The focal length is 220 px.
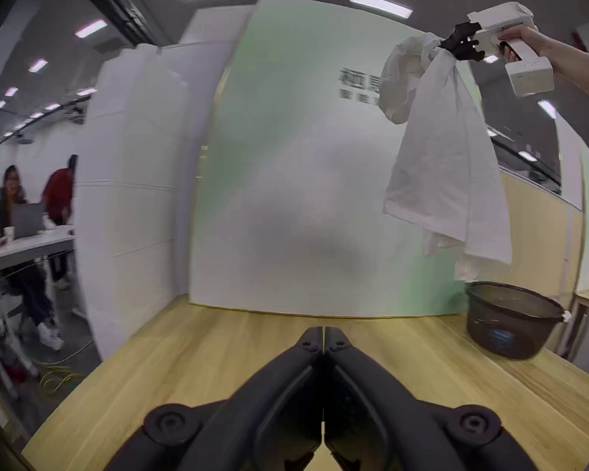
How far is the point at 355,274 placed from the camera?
66.4cm

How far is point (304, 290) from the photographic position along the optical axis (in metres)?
0.66

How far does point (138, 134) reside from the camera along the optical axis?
391mm

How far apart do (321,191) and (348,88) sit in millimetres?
412

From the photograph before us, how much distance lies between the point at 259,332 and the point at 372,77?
3.116 feet

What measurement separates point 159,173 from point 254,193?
0.28m

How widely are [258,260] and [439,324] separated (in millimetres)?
642

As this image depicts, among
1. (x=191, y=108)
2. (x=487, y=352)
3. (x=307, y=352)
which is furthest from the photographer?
(x=191, y=108)

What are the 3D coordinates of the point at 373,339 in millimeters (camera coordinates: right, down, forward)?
(209, 287, 535)

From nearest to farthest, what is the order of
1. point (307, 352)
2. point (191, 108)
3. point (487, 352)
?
point (307, 352) < point (487, 352) < point (191, 108)

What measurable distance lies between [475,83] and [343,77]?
2.572 ft

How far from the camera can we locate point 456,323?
60.5 cm

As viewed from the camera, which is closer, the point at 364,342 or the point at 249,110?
the point at 364,342

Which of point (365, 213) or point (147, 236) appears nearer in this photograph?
point (147, 236)

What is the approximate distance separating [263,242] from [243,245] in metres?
0.06

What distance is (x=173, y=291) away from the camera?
647mm

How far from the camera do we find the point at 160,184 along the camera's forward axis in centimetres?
52.8

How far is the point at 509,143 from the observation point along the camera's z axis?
364.4cm

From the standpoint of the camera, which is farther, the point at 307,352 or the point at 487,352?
the point at 487,352

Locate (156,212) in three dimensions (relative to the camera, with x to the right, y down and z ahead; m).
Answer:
(-0.373, -0.062, 0.530)

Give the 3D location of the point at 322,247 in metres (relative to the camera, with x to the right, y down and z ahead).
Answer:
(0.082, 0.036, 0.660)

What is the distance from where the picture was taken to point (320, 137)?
663 mm

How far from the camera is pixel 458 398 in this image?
0.899ft
